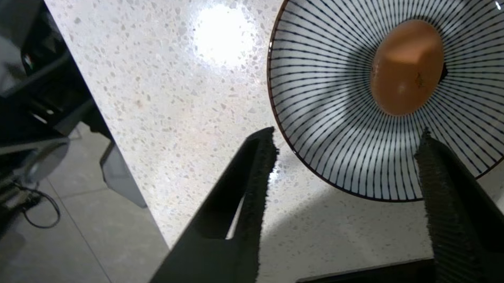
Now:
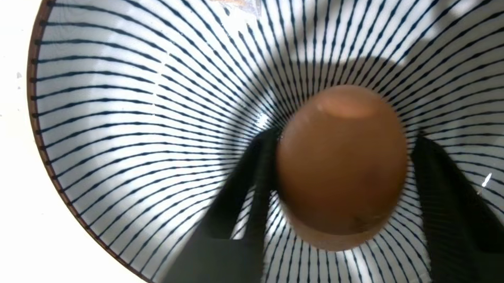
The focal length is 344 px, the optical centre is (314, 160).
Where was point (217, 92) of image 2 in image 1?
[351, 33]
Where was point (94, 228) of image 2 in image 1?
[279, 108]
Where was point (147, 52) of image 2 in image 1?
[322, 8]
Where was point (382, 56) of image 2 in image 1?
[440, 11]
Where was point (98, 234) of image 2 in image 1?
[279, 113]
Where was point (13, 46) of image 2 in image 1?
[242, 11]
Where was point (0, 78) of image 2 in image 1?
[228, 30]
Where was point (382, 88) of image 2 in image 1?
[438, 28]
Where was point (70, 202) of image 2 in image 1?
[273, 88]
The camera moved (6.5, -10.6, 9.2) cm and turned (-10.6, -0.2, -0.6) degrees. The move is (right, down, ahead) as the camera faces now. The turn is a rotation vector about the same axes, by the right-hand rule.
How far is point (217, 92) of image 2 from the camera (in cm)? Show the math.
In image 1: (351, 33)
Lens distortion: small
With the camera's turn undone = (351, 33) rotated by (10.6, 0.2, 0.6) degrees = (358, -45)
Disparity in x = 358 - 217 = 141 px
Pixels from centre = 358 - 314 = 44 px
Depth = (focal length × move right - pixels from centre × move ahead) / disparity = (344 × 6.5 - 44 × 9.2) / 141 = (2236 - 404.8) / 141 = 1831.2 / 141 = 13.0 cm
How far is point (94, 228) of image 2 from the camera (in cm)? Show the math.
In image 1: (279, 108)
Lens distortion: small
With the camera's turn undone = (279, 108) rotated by (10.6, 0.2, 0.6) degrees = (280, 40)
Disparity in y = 40 - 228 = -188 px
Pixels from centre = 40 - 160 = -120 px
Depth = (focal length × move down - pixels from centre × move ahead) / disparity = (344 × (-10.6) - (-120) × 9.2) / (-188) = (-3646.4 - (-1104)) / (-188) = -2542.4 / (-188) = 13.5 cm
